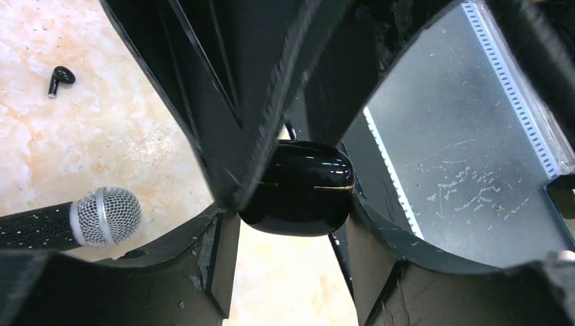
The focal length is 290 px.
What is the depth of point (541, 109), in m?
0.608
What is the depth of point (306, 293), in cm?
32.6
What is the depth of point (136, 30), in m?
0.083
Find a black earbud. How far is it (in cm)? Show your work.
Pixel: (62, 76)
Edges: (48, 90), (69, 70)
Size in pixels = sqrt((69 - 48)**2 + (90 - 70)**2) = 29 px
Real size ~ 2.8 cm
Depth = focal length * real size / size in pixels = 290 * 2.8 / 29 = 28.0 cm
